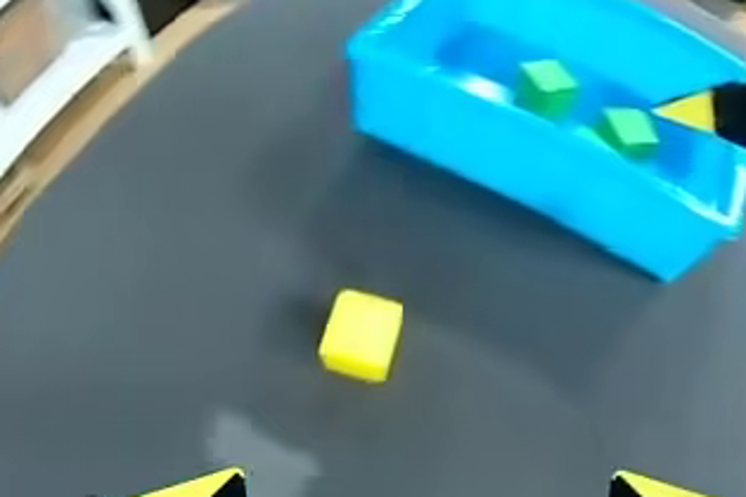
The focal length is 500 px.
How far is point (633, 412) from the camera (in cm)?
24.7
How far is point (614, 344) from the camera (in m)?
0.262
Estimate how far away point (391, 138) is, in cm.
29.5
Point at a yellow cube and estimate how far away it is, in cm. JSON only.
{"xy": [358, 332], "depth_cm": 22.3}
